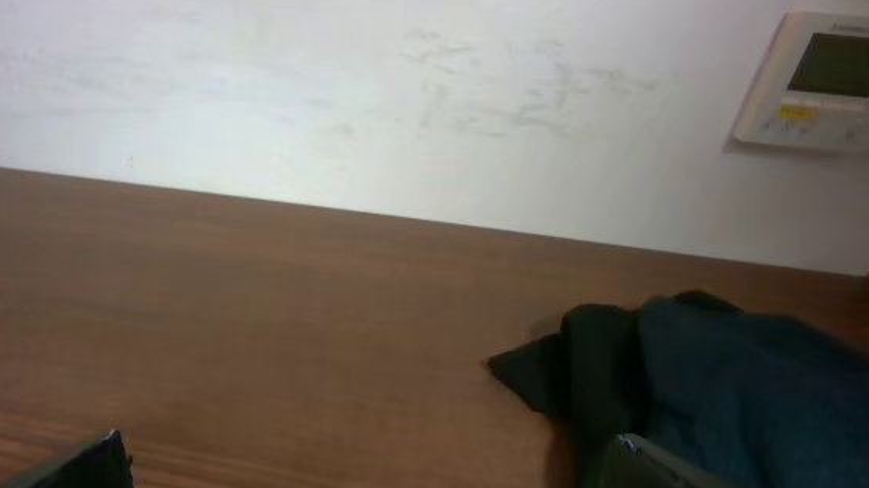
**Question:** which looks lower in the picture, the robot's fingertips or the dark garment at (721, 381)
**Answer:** the robot's fingertips

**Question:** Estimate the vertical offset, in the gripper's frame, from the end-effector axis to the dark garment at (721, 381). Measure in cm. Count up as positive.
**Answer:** -11.5

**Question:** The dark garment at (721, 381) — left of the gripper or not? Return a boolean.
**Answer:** false

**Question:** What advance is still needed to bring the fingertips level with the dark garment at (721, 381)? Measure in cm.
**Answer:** 17.9

